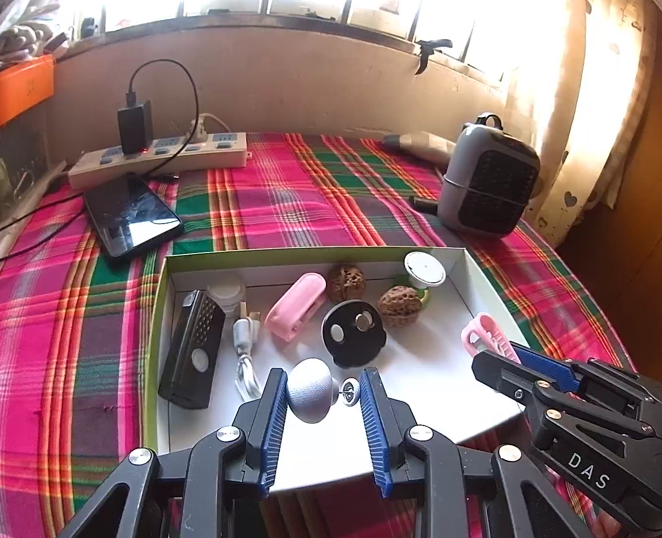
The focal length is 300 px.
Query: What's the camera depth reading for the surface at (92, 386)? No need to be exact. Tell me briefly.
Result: Estimated at 13 centimetres.
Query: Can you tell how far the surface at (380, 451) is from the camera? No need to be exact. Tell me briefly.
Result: Close to 7 centimetres.
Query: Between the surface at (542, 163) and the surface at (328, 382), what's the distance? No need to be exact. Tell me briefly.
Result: I'd say 54 centimetres.
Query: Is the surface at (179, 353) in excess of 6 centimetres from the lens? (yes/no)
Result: Yes
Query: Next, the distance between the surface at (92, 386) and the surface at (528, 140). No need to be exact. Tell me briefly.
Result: I'd say 71 centimetres.
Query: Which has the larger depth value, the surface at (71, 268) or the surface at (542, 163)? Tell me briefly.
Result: I'd go with the surface at (542, 163).
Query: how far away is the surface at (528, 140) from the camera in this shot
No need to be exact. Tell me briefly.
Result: Roughly 45 centimetres.
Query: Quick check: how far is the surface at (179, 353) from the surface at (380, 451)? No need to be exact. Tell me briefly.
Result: That's roughly 11 centimetres.
